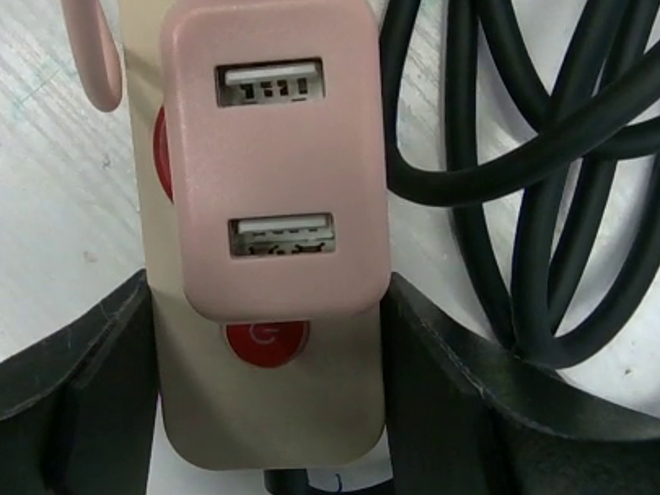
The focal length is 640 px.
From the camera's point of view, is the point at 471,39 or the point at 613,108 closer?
the point at 613,108

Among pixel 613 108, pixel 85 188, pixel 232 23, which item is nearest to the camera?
pixel 232 23

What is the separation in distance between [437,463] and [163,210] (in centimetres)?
6.7

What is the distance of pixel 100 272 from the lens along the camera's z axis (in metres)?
0.156

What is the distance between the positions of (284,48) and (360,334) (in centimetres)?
6.2

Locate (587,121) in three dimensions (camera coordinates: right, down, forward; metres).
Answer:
(0.043, -0.021, 0.110)

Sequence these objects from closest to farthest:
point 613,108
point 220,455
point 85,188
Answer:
1. point 613,108
2. point 220,455
3. point 85,188

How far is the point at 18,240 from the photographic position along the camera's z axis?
6.04 inches

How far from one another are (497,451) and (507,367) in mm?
22

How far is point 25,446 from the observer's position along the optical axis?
0.066 meters

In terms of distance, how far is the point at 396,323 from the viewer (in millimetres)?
125

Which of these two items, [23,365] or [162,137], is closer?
[23,365]

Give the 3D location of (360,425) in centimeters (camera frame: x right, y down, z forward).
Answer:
(0.6, 3.6, 13.2)

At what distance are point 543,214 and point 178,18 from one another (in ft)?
0.297

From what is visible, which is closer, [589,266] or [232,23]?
[232,23]

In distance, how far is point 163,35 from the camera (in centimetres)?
8.8

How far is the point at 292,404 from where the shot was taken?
0.129m

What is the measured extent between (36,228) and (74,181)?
1.5cm

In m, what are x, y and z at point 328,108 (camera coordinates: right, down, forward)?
(0.000, -0.020, 0.089)

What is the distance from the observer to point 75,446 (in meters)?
0.082

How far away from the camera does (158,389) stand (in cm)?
13.7

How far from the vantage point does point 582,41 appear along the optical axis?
0.131m
